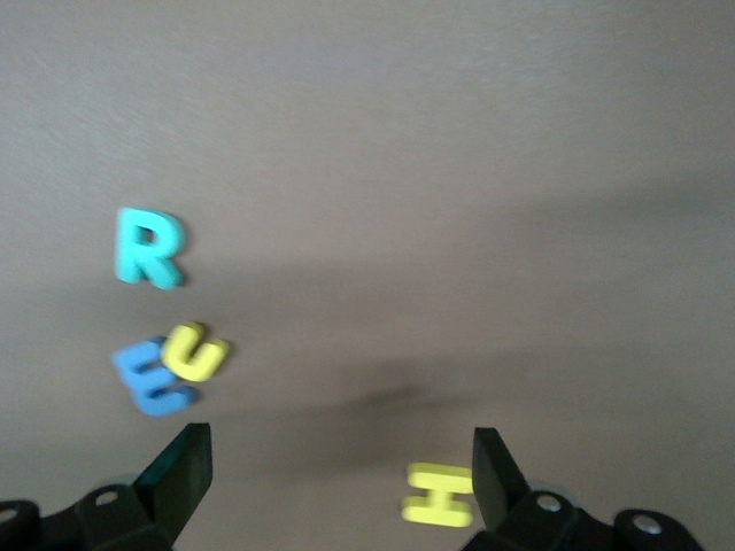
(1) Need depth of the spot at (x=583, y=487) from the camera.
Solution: 221 mm
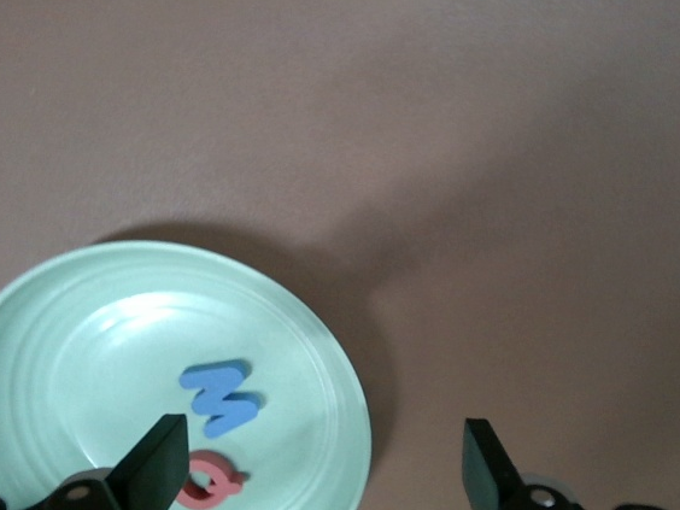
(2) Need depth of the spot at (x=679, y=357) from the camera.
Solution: 241 mm
